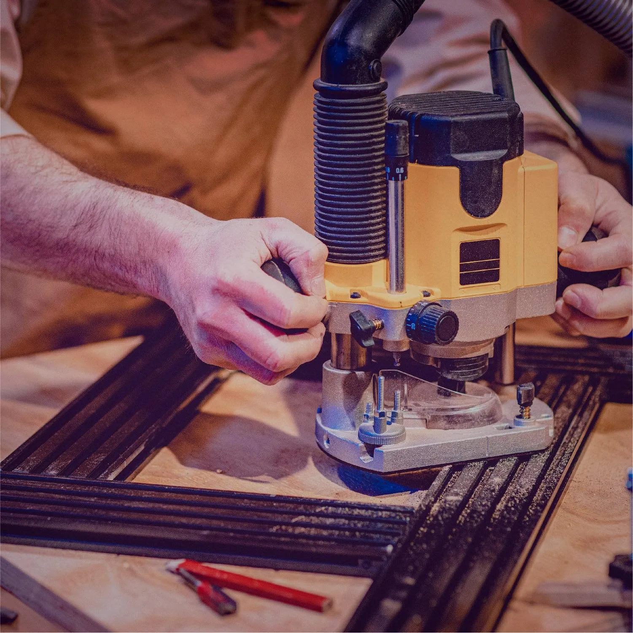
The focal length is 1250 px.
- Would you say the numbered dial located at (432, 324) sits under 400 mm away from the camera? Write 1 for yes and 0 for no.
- 0
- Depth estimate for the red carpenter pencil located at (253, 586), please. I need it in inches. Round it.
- The estimated depth of the red carpenter pencil located at (253, 586) from the camera is 29 in.
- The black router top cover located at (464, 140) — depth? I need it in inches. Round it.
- From where the picture was taken, the black router top cover located at (464, 140) is about 30 in away.
